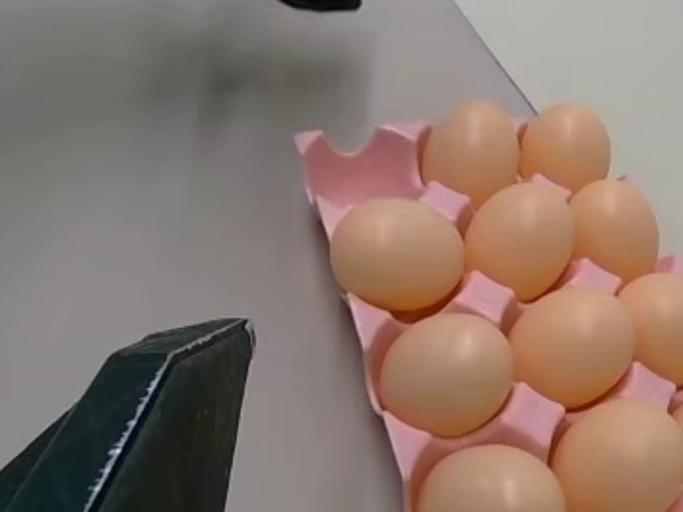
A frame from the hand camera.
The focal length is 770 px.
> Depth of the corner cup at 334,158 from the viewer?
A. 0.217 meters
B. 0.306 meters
B
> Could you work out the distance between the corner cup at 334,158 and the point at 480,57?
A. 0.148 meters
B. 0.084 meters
A
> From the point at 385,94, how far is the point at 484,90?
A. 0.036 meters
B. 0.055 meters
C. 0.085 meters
B
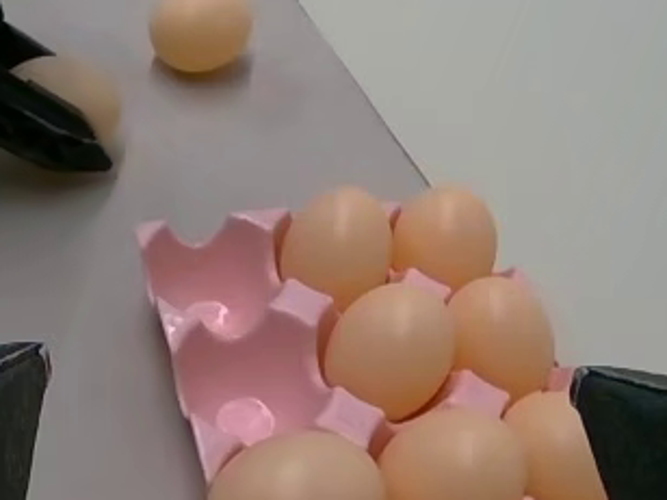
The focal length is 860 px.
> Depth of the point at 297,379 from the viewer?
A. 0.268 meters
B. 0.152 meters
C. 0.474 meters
A
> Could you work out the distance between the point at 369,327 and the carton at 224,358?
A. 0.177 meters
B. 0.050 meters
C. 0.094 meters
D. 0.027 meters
B
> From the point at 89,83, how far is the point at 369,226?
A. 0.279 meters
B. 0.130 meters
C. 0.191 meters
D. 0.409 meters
B
